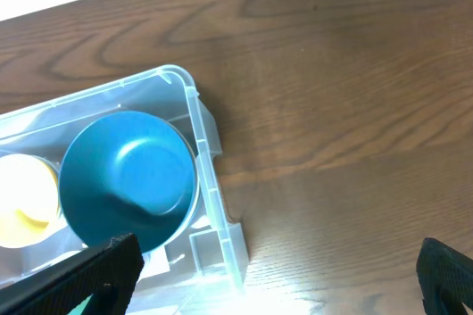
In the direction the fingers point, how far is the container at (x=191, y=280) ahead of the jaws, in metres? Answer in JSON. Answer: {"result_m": 0.227}
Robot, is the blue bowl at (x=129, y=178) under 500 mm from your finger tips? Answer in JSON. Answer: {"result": true}
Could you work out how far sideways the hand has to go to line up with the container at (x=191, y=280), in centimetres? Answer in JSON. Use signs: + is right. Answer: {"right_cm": -12.1}
